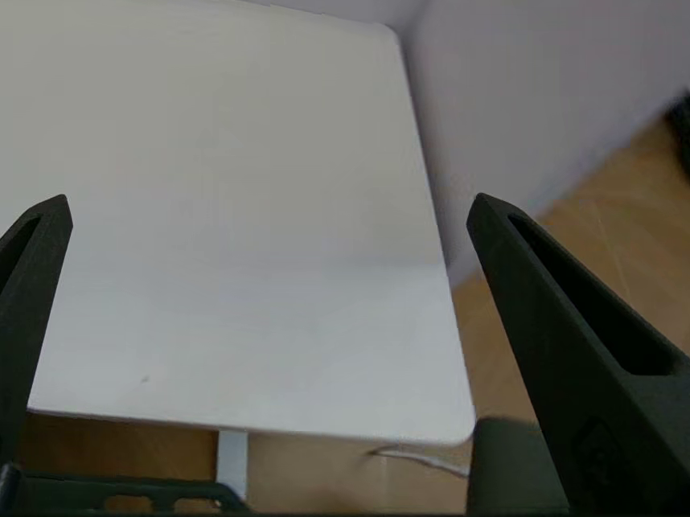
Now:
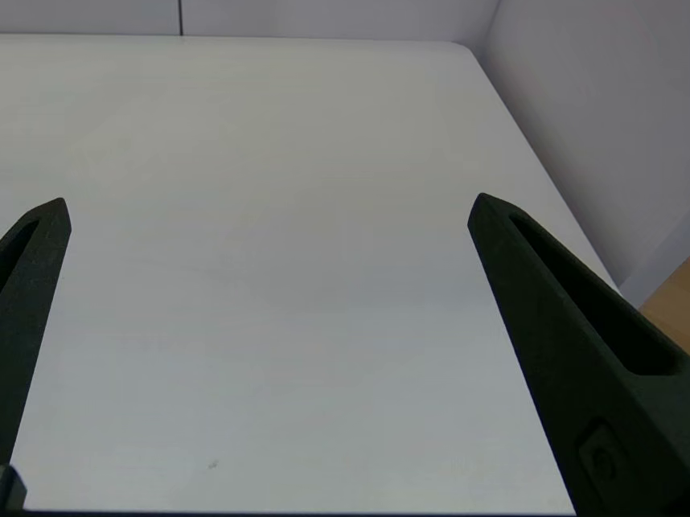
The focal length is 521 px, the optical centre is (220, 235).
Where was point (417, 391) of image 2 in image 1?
[284, 338]
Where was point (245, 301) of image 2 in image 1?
[174, 259]
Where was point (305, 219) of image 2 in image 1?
[229, 192]
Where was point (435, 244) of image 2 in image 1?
[323, 225]
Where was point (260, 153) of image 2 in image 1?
[201, 124]
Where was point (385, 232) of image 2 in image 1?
[288, 210]
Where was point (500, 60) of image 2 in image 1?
[419, 52]
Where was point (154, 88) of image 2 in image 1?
[115, 40]
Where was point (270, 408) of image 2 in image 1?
[183, 343]
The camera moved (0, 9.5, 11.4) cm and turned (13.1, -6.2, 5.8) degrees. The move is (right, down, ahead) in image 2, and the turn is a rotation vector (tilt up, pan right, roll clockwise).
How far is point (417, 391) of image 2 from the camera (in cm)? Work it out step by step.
In image 1: (284, 338)
Lens distortion: small
With the camera's turn undone = (284, 338) rotated by (-13.1, 6.2, -5.8) degrees = (367, 463)
Shift in y = 463 - 391 = 72 px
Pixels from centre = 463 - 235 = 228 px
Depth = (focal length · move down - pixels from centre · move ahead) / shift = (521 · 9.5 - 228 · 11.4) / 72 = (4949.5 - 2599.2) / 72 = 2350.3 / 72 = 32.6 cm
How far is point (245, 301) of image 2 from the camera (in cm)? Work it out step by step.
In image 1: (174, 259)
Lens distortion: small
With the camera's turn undone = (174, 259) rotated by (-13.1, 6.2, -5.8) degrees = (239, 383)
Shift in y = 383 - 301 = 82 px
Pixels from centre = 383 - 235 = 148 px
Depth = (focal length · move down - pixels from centre · move ahead) / shift = (521 · 9.5 - 148 · 11.4) / 82 = (4949.5 - 1687.2) / 82 = 3262.3 / 82 = 39.8 cm
